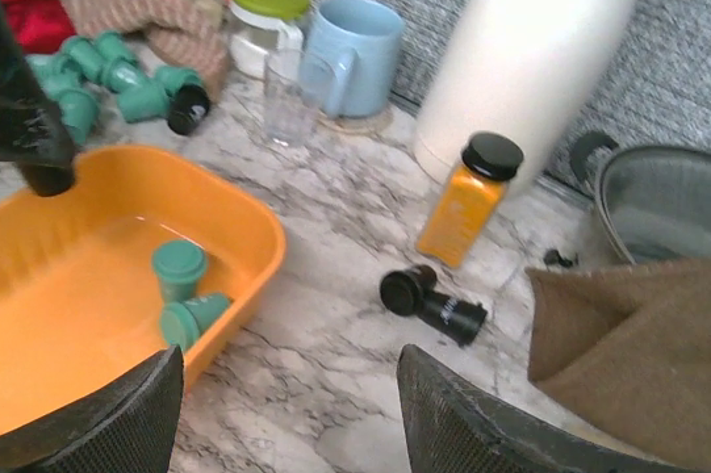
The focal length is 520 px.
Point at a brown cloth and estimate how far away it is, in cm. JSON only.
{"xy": [624, 334], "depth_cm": 34.1}
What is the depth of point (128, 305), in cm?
36.1
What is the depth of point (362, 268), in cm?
42.6
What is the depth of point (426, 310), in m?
0.385
